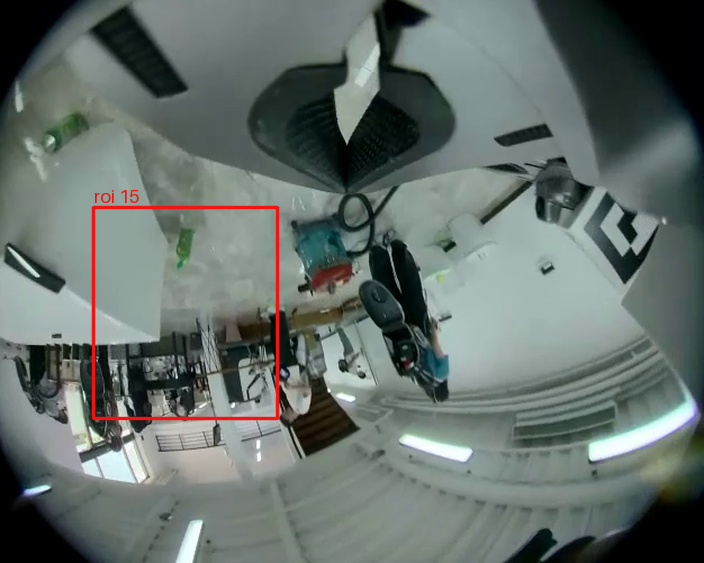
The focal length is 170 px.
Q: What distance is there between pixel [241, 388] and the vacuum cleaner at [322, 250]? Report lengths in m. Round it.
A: 3.2 m
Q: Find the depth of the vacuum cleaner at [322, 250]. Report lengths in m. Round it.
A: 1.0 m
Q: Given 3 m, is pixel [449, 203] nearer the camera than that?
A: yep
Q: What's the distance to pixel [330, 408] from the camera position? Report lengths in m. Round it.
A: 3.6 m
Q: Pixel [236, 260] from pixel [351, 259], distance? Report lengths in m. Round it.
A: 0.9 m
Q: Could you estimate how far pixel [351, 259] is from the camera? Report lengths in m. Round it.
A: 1.2 m
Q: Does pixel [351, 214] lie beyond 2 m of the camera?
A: nope
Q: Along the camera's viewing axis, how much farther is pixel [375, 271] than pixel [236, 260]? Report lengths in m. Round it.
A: 0.5 m
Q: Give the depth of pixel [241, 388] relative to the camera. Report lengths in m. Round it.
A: 2.5 m
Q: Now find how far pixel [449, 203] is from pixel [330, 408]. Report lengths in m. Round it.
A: 4.6 m
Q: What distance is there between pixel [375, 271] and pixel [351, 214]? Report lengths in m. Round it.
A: 0.7 m
